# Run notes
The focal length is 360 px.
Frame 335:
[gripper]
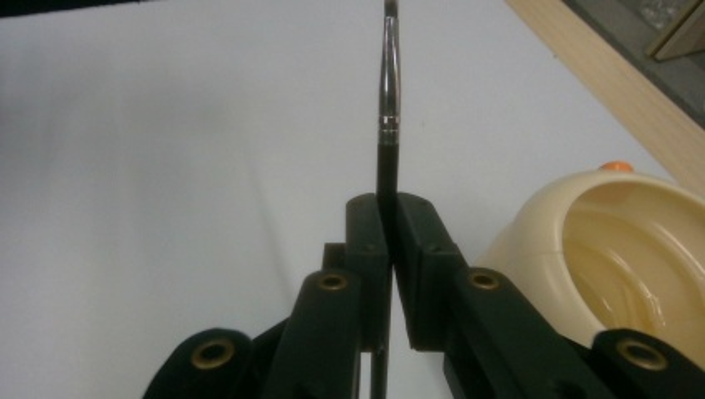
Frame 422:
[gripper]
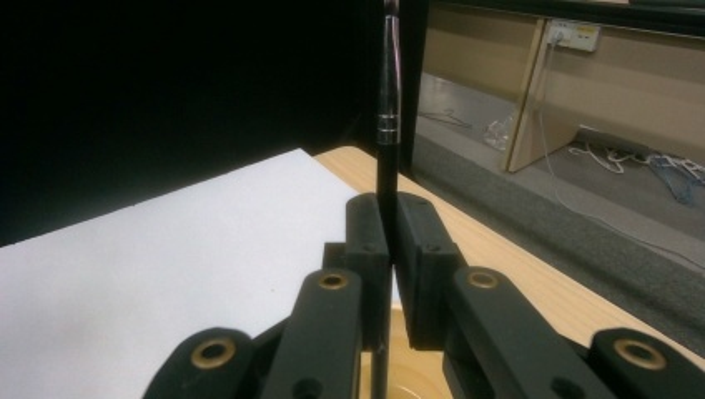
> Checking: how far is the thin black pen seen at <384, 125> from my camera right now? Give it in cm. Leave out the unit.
8.9
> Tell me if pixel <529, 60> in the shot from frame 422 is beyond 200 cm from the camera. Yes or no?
no
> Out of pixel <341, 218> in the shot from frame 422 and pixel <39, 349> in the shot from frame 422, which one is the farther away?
pixel <341, 218> in the shot from frame 422
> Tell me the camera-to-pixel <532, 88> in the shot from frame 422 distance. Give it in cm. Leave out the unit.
143.7
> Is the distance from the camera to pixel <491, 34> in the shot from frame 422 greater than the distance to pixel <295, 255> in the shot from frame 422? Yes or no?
yes
